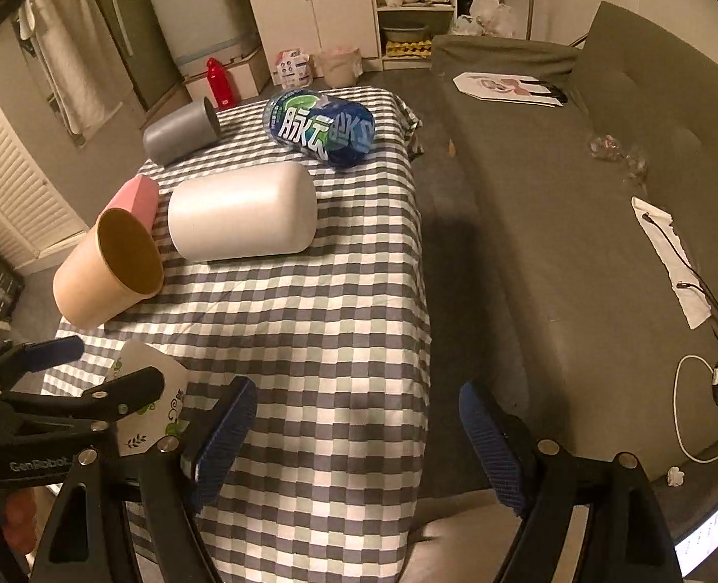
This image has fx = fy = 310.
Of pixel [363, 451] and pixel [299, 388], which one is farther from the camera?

pixel [299, 388]

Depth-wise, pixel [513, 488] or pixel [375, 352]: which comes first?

pixel [513, 488]

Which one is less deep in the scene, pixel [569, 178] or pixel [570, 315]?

pixel [570, 315]

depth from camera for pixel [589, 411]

approx. 0.319m

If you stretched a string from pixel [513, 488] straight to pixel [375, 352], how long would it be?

approx. 0.125m

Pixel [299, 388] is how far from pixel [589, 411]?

approx. 0.397m

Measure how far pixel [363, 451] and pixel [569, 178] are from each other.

approx. 0.663m

